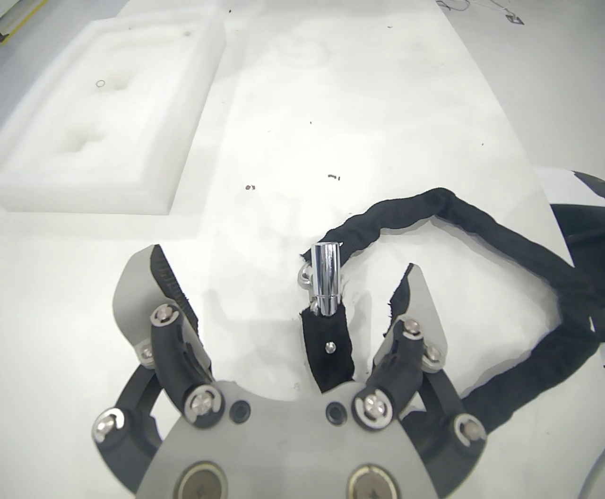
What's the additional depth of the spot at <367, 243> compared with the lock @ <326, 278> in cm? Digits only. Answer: 3.5
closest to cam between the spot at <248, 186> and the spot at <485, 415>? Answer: spot at <485, 415>
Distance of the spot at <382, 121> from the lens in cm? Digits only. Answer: 24.0
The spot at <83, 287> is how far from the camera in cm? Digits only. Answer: 17.9
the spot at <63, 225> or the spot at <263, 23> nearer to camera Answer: spot at <63, 225>
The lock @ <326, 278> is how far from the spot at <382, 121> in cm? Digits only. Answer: 20.3
